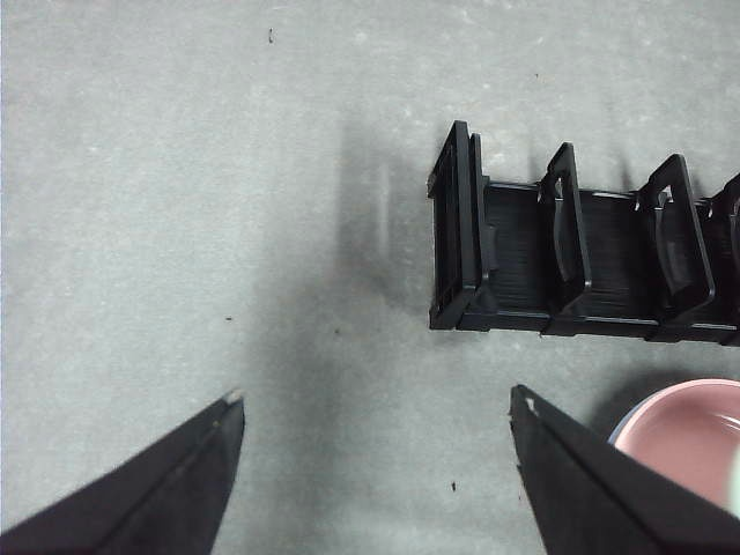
Input: How far into the scene is the pink plate seen at (x=688, y=434), counting from the camera? Answer in a sentence.
Output: The pink plate seen at (x=688, y=434) appears at a camera distance of 0.362 m.
Input: Work out how far pixel (x=594, y=378) is from the camera's viewpoint. Answer in a sentence.
Output: Looking through the camera, pixel (x=594, y=378) is about 0.374 m away.
Input: Verify: pixel (x=245, y=263) has smaller depth from the camera than pixel (x=46, y=496).
Output: no
Input: distance from camera to pixel (x=115, y=356)? Answer in a sentence.
Output: The estimated depth of pixel (x=115, y=356) from the camera is 0.336 m.
Input: Now find how far pixel (x=594, y=378) is from the pink plate seen at (x=688, y=434). Answer in a sentence.
Output: Between the pink plate seen at (x=688, y=434) and pixel (x=594, y=378), the distance is 0.070 m.
Input: What is the Euclidean distance between pixel (x=115, y=356) and pixel (x=46, y=496)? Answer in a sentence.
Output: A string stretched from pixel (x=115, y=356) to pixel (x=46, y=496) would measure 0.086 m.
Input: What's the straight distance from pixel (x=245, y=263) over to pixel (x=519, y=207)? Answer in a sentence.
Output: A straight line from pixel (x=245, y=263) to pixel (x=519, y=207) would be 0.214 m long.
Input: At what distance from the camera does pixel (x=519, y=207) appear? Answer in a sentence.
Output: Seen from the camera, pixel (x=519, y=207) lies at a depth of 0.413 m.
